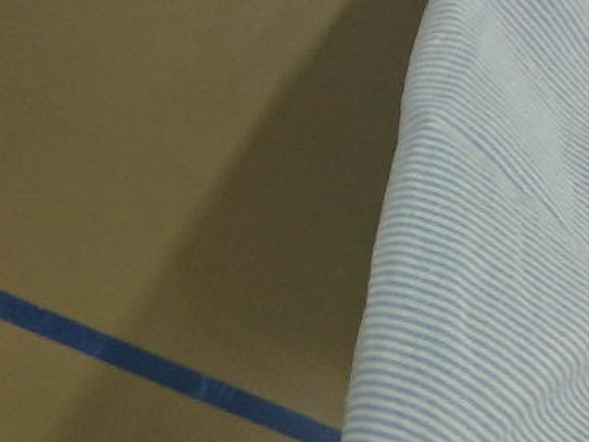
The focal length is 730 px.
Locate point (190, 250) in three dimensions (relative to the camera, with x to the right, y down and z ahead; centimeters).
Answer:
(-3.8, 1.1, 27.0)

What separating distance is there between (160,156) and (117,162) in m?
0.02

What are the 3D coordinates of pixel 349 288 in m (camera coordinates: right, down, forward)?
(0.021, 0.026, 0.280)

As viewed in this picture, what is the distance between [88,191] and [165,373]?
0.07 metres

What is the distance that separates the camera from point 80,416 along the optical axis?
269 millimetres

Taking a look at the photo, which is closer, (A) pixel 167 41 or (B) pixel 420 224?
(B) pixel 420 224

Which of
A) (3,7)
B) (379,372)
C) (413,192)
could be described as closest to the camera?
(379,372)

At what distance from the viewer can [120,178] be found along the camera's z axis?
265 millimetres

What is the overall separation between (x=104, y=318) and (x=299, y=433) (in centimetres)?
8.6

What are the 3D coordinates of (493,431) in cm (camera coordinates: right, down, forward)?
(5.0, 5.3, 18.5)

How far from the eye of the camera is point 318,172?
27.5 centimetres

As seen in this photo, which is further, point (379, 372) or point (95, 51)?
point (95, 51)

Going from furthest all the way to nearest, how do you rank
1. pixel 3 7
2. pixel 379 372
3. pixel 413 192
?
pixel 3 7
pixel 413 192
pixel 379 372

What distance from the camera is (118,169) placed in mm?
265

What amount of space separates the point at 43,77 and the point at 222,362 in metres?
0.12

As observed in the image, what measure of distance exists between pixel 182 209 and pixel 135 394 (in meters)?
0.07

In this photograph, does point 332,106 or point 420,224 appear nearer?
point 420,224

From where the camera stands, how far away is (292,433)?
11.07 inches

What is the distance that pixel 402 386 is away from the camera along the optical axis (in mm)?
173

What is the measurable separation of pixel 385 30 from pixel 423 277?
0.407 feet

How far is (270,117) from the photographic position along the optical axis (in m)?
0.27

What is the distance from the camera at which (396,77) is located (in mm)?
277

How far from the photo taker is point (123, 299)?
26.8 centimetres
